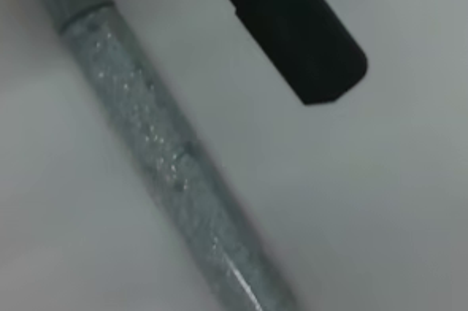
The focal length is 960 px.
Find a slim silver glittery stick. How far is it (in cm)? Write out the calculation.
Pixel: (165, 164)
Edges: (118, 134), (173, 100)
Apparent span = √((173 - 118)² + (134 - 100)²) = 65 px
Physical span ≈ 1.4 cm
Depth = focal length × physical span / apparent span = 960 × 1.4 / 65 = 20.7 cm
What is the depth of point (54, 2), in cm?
20.5
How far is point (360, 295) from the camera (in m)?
0.209
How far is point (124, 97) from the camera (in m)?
0.202
